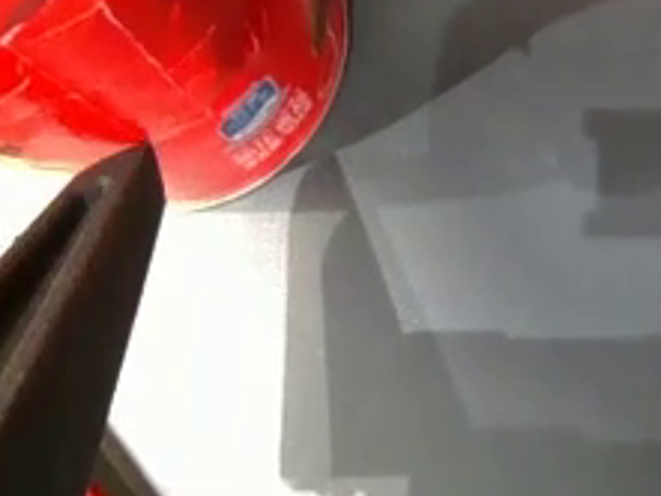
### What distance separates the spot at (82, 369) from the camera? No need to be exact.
10 centimeters

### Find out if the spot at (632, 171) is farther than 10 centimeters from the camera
yes

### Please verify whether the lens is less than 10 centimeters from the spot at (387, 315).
no

